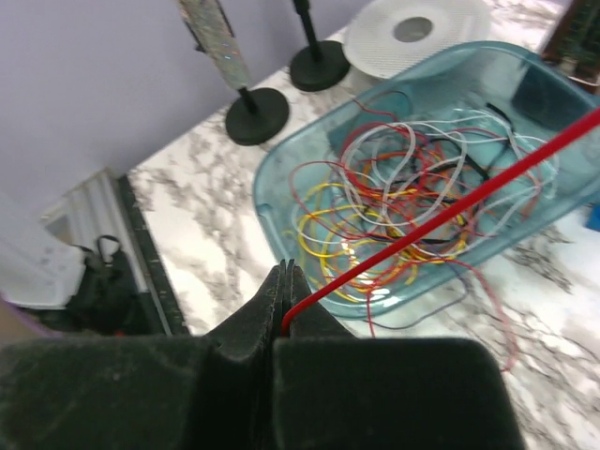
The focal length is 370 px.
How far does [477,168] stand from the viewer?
447 mm

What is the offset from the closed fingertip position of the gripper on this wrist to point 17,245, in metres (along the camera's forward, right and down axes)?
(0.154, -0.232, -0.005)

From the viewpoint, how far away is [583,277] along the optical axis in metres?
0.375

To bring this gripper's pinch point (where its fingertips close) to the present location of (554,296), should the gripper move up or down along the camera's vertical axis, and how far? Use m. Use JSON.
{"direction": "down", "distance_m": 0.052}

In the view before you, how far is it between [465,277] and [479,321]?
49 mm

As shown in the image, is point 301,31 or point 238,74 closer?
point 238,74

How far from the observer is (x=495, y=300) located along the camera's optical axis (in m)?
0.388

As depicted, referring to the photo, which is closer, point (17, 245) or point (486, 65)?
point (17, 245)

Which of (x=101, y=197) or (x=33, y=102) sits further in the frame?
(x=101, y=197)

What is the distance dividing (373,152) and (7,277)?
17.05 inches

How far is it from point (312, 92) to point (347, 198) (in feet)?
0.756

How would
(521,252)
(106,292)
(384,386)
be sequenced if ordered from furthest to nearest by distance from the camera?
(106,292) > (521,252) > (384,386)

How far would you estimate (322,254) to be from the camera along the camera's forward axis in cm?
45.6

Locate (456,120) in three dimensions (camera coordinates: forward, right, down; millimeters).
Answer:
(500, 210, -146)

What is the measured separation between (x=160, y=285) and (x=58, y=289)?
0.163m

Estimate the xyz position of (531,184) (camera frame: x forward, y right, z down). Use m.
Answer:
(0.427, 0.268, -0.050)

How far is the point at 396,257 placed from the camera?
42.7 cm

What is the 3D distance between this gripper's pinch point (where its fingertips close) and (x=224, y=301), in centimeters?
35.1

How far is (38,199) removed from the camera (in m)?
0.646

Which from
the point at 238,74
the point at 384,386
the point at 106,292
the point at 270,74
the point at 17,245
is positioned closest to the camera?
the point at 384,386

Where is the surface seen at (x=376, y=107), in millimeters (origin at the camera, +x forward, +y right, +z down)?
(461, 93, -150)

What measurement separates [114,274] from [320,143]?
0.344 meters

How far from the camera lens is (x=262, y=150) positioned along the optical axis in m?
0.581

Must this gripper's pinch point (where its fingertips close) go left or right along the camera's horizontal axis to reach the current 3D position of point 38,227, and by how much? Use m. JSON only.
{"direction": "left", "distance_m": 0.230}

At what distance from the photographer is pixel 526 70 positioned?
17.04 inches

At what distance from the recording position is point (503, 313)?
38.0cm

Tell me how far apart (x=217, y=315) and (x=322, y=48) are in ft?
1.544
